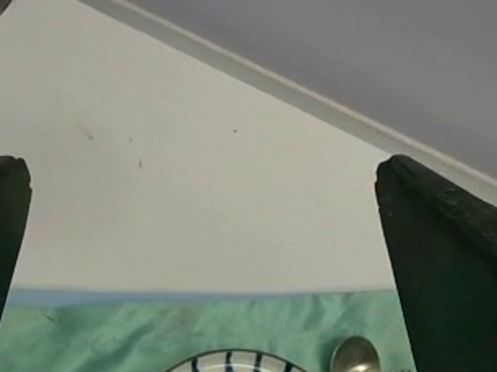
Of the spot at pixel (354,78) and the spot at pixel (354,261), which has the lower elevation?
the spot at pixel (354,261)
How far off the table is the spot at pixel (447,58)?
4.4 inches
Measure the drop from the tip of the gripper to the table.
14.2 inches
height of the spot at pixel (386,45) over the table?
3.7 inches
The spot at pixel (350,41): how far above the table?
3.1 inches
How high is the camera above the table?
19.2 inches
